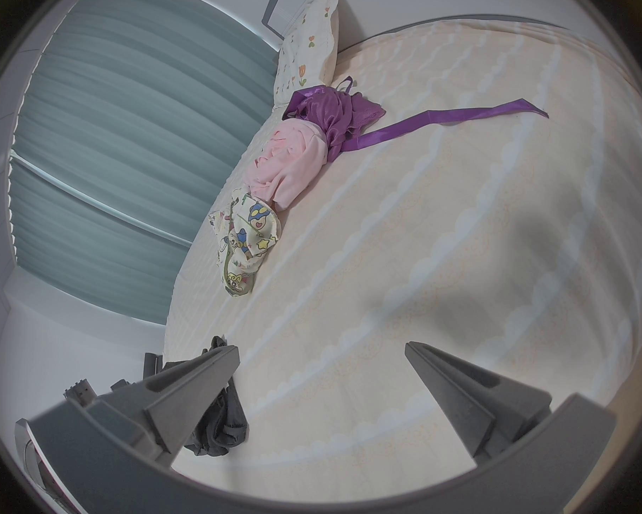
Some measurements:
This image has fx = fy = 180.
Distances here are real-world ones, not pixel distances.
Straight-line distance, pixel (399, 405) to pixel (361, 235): 159 mm.
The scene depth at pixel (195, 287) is 670 mm.
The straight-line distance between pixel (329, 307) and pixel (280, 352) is 94 mm.
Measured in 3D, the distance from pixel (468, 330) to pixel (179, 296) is 1263 mm.
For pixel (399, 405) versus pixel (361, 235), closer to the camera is pixel (399, 405).
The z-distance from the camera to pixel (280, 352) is 214 mm.
